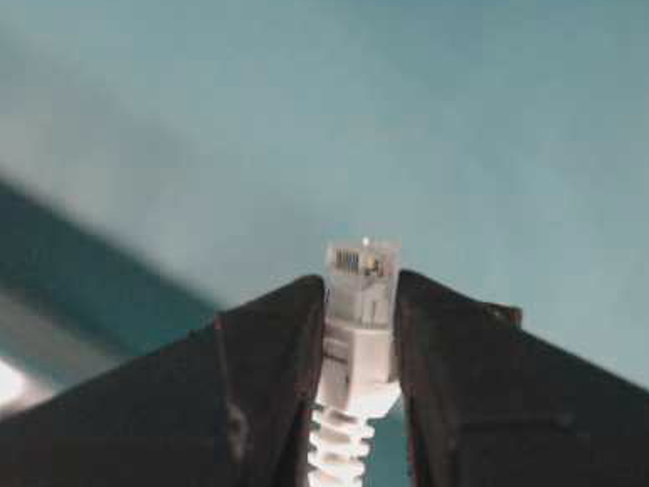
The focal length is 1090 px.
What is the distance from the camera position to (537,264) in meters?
0.22

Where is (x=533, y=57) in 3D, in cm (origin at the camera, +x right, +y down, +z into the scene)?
(4.0, -3.6, 20.9)

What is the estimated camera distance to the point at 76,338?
23.6cm

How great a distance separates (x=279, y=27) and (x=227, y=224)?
42 mm

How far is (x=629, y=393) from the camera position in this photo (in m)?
0.10

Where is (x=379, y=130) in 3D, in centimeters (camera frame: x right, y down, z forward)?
(1.1, -2.3, 21.7)

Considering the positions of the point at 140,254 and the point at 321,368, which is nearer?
the point at 321,368

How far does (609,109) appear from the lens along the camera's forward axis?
0.21 metres

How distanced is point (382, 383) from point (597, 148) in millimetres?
78

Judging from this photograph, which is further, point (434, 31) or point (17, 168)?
point (17, 168)

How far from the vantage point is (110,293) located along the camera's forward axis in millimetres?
235

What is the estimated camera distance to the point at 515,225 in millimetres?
217

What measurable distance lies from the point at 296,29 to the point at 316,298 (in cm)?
8.5

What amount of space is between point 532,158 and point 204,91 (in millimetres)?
67

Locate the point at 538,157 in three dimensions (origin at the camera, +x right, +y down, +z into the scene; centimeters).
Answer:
(4.2, -1.7, 21.3)

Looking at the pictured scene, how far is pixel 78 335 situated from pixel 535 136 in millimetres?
105

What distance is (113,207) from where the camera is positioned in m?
0.23

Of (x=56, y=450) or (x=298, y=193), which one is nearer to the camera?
(x=56, y=450)

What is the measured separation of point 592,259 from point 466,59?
4.7cm

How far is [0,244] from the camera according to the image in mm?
237

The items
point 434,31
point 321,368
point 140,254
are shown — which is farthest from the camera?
point 140,254

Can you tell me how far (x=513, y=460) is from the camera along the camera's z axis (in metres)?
0.08

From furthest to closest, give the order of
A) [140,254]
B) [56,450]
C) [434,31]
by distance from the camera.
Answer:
[140,254] > [434,31] > [56,450]
